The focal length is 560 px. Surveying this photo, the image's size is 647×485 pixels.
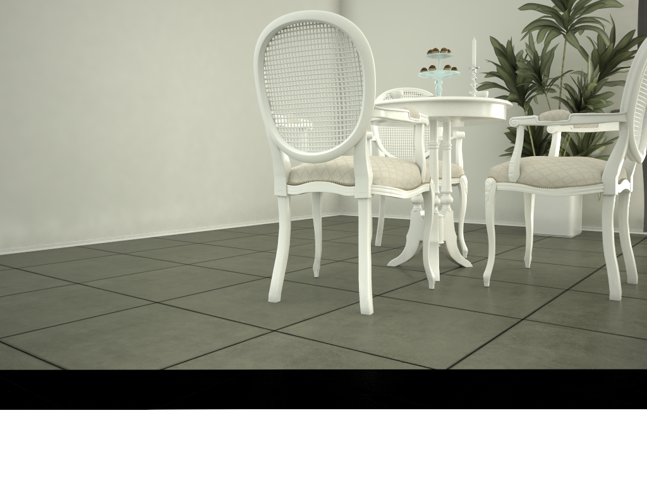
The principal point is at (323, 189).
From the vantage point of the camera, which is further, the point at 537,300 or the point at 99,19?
the point at 99,19

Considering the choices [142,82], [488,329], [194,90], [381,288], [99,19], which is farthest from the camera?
[194,90]

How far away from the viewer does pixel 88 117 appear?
3.79 metres

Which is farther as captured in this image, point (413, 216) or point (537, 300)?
point (413, 216)

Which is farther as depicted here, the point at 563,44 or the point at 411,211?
the point at 563,44

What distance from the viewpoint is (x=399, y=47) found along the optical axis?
5.61 meters

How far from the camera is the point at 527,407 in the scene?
56.8 inches

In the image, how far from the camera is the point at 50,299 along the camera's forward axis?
87.3 inches

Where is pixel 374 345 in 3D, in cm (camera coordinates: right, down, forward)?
(15, 46, 164)

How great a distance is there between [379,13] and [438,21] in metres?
0.69

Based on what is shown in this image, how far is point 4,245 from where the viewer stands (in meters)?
3.38

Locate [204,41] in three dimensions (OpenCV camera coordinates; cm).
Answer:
(-97, -122, 457)

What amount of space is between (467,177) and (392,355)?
3889 mm

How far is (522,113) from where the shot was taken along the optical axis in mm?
4887

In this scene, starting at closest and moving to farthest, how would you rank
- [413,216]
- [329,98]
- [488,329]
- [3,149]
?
[488,329] → [413,216] → [3,149] → [329,98]

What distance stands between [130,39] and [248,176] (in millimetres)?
1551

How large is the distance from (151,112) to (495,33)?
3.06 metres

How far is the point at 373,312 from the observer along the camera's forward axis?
78.8 inches

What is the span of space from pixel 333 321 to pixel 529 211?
1.43m

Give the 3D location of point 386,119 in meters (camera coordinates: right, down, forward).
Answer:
(0.22, -0.25, 1.98)

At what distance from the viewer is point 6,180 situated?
11.1 ft

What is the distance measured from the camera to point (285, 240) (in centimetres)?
216

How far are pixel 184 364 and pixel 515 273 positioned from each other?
1829 mm
